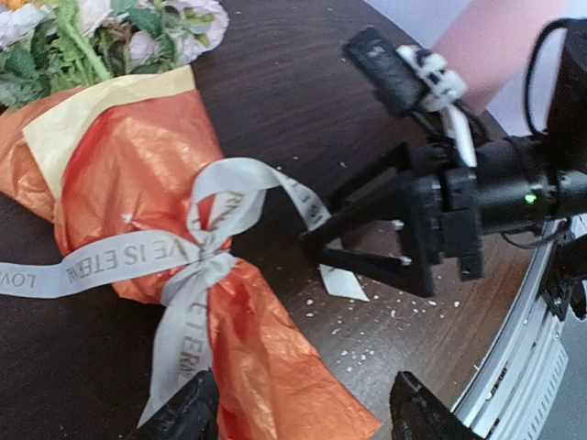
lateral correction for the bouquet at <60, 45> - left
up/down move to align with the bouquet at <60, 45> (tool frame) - 171 mm up
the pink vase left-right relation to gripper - right
